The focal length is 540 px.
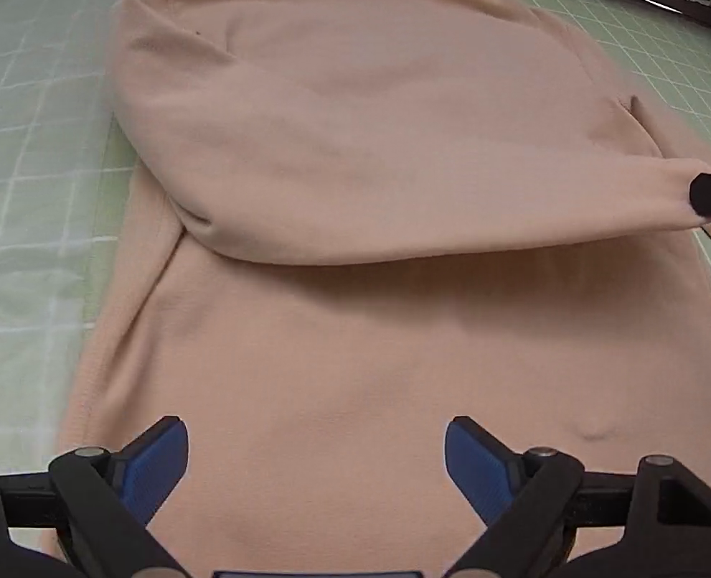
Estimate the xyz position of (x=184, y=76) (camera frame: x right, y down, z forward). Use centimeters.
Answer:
(-9.0, -11.4, 26.0)

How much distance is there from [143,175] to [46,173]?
0.195 ft

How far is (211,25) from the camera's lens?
0.342 metres

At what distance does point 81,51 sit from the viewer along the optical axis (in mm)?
317

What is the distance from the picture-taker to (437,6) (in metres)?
0.406

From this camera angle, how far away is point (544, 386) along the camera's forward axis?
230mm

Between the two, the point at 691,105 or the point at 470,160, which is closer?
the point at 470,160

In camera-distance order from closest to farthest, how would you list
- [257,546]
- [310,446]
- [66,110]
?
[257,546]
[310,446]
[66,110]

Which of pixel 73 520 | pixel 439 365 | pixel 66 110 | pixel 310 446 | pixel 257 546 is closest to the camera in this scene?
pixel 73 520

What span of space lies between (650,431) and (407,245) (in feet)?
0.493

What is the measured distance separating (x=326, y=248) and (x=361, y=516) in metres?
0.110

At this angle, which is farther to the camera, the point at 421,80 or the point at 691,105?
the point at 691,105

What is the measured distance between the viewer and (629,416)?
0.228m

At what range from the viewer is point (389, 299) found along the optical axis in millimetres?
239

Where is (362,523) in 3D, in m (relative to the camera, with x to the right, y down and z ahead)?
(0.004, 0.087, 0.186)

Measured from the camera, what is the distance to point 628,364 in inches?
9.62

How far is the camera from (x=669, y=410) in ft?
0.771

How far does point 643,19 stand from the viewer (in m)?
0.529

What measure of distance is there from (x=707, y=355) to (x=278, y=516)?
9.83 inches

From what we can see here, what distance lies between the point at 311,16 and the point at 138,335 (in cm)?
27.8

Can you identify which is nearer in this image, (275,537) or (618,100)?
(275,537)

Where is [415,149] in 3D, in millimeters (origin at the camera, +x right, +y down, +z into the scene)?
(30, -68, 255)

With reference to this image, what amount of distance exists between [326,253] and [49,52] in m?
0.275
